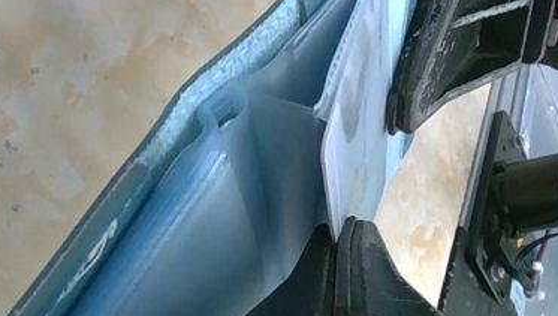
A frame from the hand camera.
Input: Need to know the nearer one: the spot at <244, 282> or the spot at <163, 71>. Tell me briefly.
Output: The spot at <244, 282> is closer to the camera.
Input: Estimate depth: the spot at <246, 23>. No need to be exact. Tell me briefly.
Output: It's roughly 32 cm from the lens.
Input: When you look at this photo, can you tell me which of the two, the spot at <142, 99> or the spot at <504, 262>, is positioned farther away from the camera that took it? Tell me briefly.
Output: The spot at <504, 262> sits farther back.
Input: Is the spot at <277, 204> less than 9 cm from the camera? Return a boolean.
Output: false
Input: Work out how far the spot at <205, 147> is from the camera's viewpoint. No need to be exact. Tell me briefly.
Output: The depth is 11 cm.
